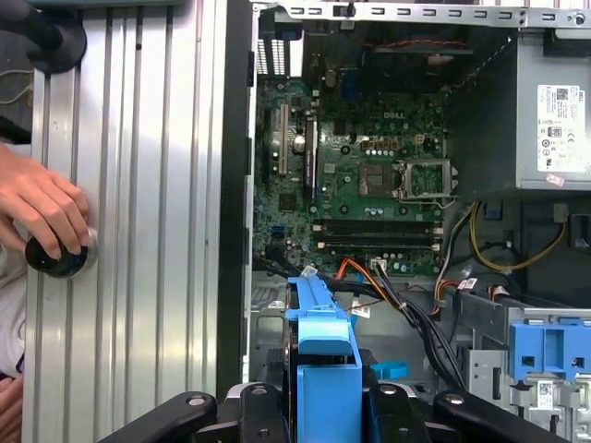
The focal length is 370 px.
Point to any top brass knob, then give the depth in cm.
I can't see the top brass knob here.
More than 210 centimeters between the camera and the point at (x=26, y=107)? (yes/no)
no
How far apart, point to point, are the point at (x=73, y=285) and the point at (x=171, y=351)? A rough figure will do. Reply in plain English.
I'd say 16 centimeters.
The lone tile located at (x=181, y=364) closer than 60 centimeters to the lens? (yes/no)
I can't answer that: there isn't a lone tile in the photo.
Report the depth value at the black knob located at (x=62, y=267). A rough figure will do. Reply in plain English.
Its depth is about 44 centimeters.
